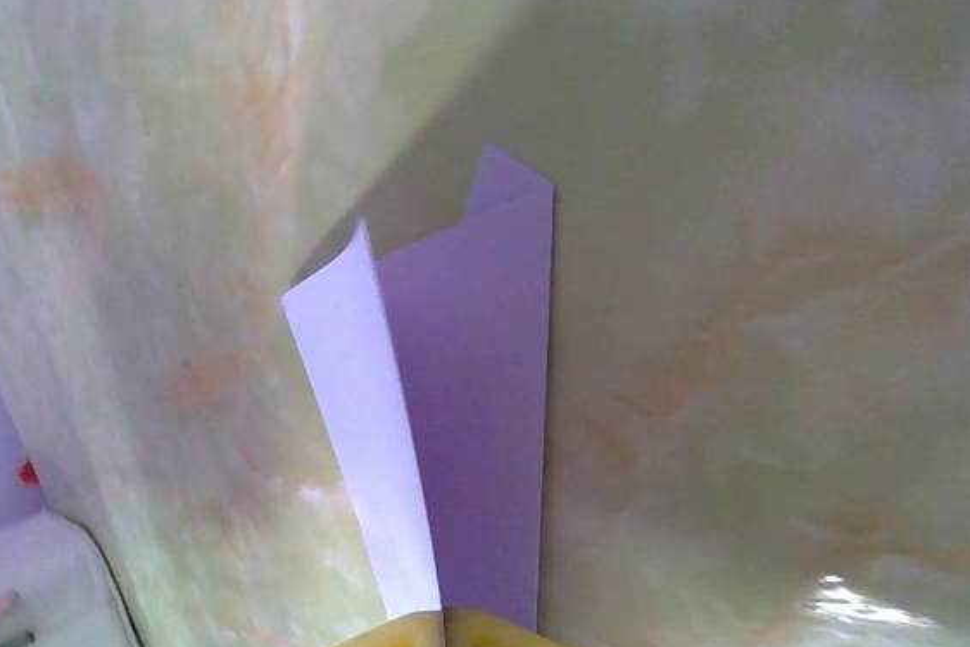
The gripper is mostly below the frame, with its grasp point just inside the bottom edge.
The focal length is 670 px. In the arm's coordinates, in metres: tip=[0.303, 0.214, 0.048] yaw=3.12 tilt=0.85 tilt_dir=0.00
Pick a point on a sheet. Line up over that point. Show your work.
Sheet: at (478, 397)
Spot straight below the gripper: (598, 530)
Offset right in the image ≈ -0.030 m
Offset up in the image ≈ 0.013 m
Image right, in the arm's axes = (cos(yaw), sin(yaw)) = (cos(3.12), sin(3.12)) = (-1.000, 0.022)
Image up, in the arm's axes = (-sin(yaw), cos(yaw)) = (-0.022, -1.000)
Move = offset right * image right + offset up * image up = -0.030 * (-1.000, 0.022) + 0.013 * (-0.022, -1.000) = (0.030, -0.014) m
Target = tip + move = (0.303, 0.214) + (0.030, -0.014) = (0.333, 0.200) m
Length of the move = sqrt(0.030^2 + (-0.014)^2) = 0.033 m
Already lined up (within 0.02 m)? 0.033 >= 0.02, so no
